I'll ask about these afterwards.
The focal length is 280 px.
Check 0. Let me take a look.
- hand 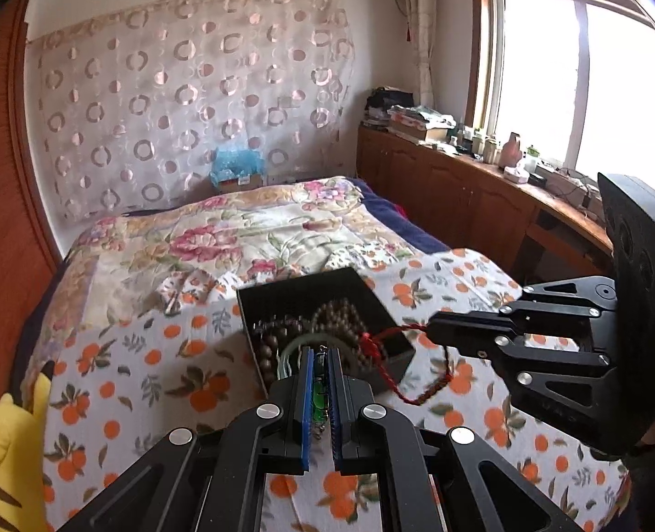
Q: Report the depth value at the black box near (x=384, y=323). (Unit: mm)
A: 260 millimeters
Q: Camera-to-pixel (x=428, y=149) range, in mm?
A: 1555 millimeters
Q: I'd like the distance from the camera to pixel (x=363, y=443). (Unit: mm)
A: 68 millimeters
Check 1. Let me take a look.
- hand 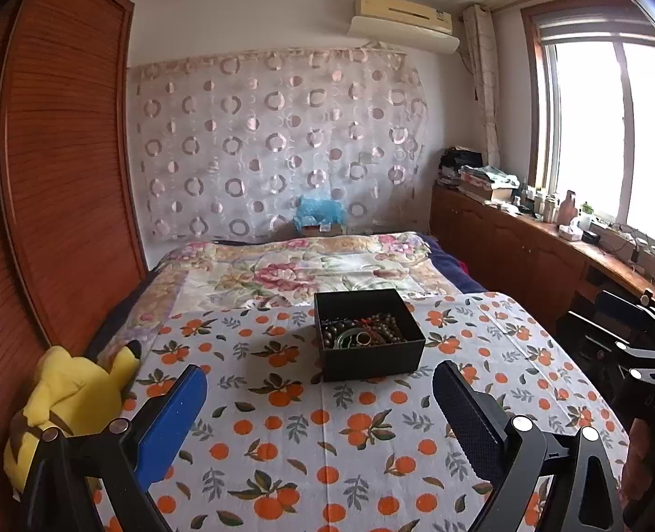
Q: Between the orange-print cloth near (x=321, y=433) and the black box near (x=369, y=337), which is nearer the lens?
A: the orange-print cloth
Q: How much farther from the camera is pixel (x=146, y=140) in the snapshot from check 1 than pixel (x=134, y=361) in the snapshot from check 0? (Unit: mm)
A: 1456 millimeters
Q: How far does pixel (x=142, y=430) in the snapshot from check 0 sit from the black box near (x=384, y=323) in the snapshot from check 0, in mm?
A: 255 millimeters
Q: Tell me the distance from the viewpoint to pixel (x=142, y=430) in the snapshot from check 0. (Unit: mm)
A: 186 millimeters
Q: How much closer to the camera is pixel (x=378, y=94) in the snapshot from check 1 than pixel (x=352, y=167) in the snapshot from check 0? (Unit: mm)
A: 394 millimeters
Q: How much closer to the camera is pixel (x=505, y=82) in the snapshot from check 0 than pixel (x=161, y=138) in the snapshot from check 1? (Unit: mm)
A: 346 millimeters
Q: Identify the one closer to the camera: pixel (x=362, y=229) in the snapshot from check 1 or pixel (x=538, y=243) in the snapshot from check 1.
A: pixel (x=538, y=243) in the snapshot from check 1
